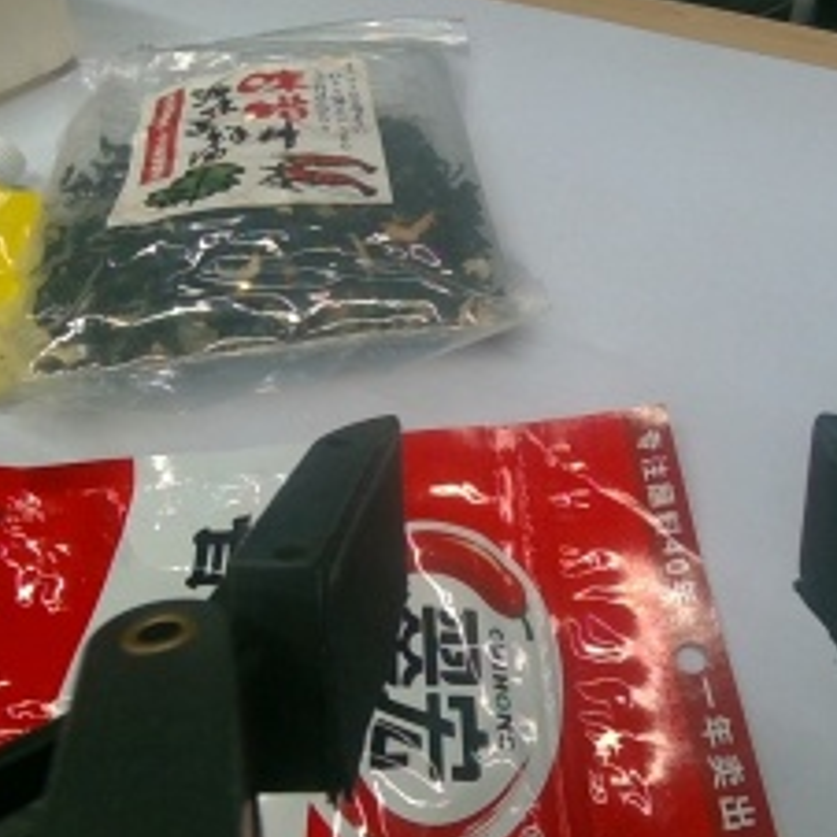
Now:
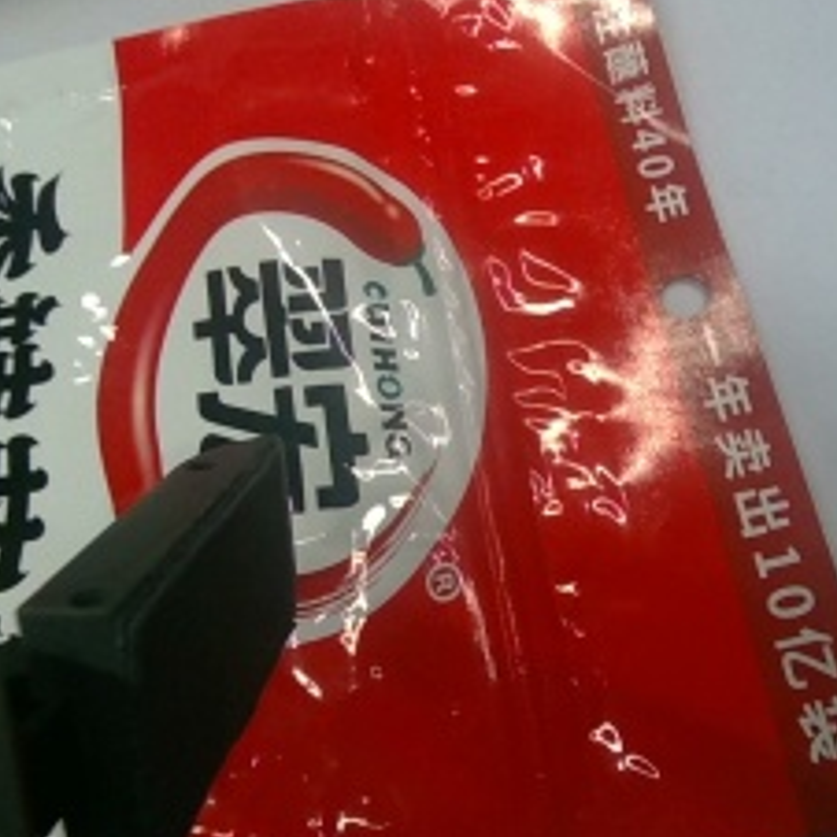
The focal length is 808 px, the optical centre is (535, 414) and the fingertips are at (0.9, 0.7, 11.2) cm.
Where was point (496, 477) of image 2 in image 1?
[567, 772]
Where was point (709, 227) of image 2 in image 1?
[708, 612]
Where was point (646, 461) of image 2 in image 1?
[662, 769]
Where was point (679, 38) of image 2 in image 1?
[696, 482]
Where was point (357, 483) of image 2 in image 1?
[479, 766]
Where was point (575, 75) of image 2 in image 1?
[628, 499]
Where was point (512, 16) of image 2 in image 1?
[590, 455]
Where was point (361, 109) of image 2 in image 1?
[491, 507]
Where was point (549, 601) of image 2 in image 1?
out of view
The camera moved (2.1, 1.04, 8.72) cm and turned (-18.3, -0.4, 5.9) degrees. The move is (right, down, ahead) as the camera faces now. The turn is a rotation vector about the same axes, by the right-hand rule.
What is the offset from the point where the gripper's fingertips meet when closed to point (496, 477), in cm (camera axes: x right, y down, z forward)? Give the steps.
In image 1: (567, 772)
Lens distortion: small
Without the rotation = (567, 772) rotated by (18.3, 0.4, -5.9) degrees = (591, 489)
Shift in x = 591 - 496 = 95 px
Pixels from centre = 591 - 535 = 56 px
Depth = (focal length · move right - pixels from centre · move ahead) / shift = (808 · 2.1 - 56 · 8.72) / 95 = (1696.8 - 488.32) / 95 = 1208.48 / 95 = 12.7 cm
Right of the camera = (x - centre x) · depth / focal length = (496 - 535) · 12.7 / 808 = -0.6 cm
Down from the camera = (y - centre y) · depth / focal length = (477 - 414) · 12.7 / 808 = 1.0 cm
From the fingertips = (right, down, depth) - fingertips = (-0.6, 1.0, 12.7) - (0.9, 0.7, 11.2) = (-1.5, 0.3, 1.5) cm
Would the fingertips close on that exact spot? maybe
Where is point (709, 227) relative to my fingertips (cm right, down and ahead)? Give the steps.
In image 1: (708, 612)
Lens distortion: small
Without the rotation = (708, 612) rotated by (18.3, 0.4, -5.9) degrees = (716, 332)
Shift in y = 332 - 227 = 105 px
Pixels from centre = 332 - 414 = -82 px
Depth = (focal length · move down - pixels from centre · move ahead) / shift = (808 · 1.04 - (-82) · 8.72) / 105 = (840.32 - (-715.04)) / 105 = 1555.36 / 105 = 14.8 cm
Right of the camera = (x - centre x) · depth / focal length = (709 - 535) · 14.8 / 808 = 3.2 cm
Down from the camera = (y - centre y) · depth / focal length = (227 - 414) · 14.8 / 808 = -3.4 cm
From the fingertips = (right, down, depth) - fingertips = (3.2, -3.4, 14.8) - (0.9, 0.7, 11.2) = (2.3, -4.1, 3.6) cm
Would the fingertips close on that exact spot? no
